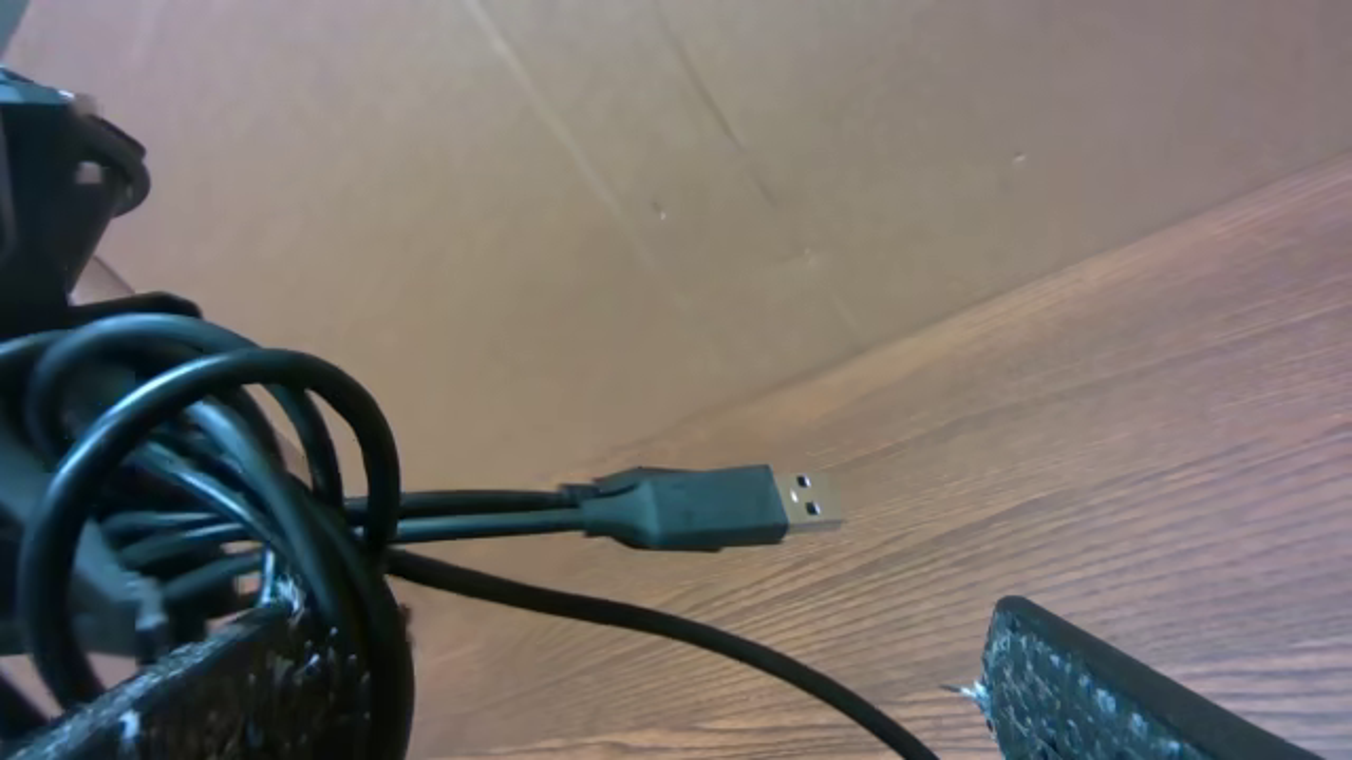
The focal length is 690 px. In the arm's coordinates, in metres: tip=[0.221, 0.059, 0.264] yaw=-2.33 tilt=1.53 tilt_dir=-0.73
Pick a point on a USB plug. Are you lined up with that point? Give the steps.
USB plug: at (719, 507)
Where the gripper would land if it went straight down: below the image
Offset right in the image ≈ 0.008 m
Offset up in the image ≈ 0.027 m
Image right, in the arm's axes = (cos(yaw), sin(yaw)) = (cos(-2.33), sin(-2.33)) = (-0.688, -0.725)
Image up, in the arm's axes = (-sin(yaw), cos(yaw)) = (0.725, -0.688)
Move = offset right · image right + offset up · image up = 0.008 · (-0.688, -0.725) + 0.027 · (0.725, -0.688) = (0.014, -0.024) m
Goal = tip + move = (0.221, 0.059) + (0.014, -0.024) = (0.235, 0.035) m
Length of the move = √(0.014² + (-0.024)²) = 0.028 m
Lined up (within 0.02 m)? 0.028 ≥ 0.02, so no
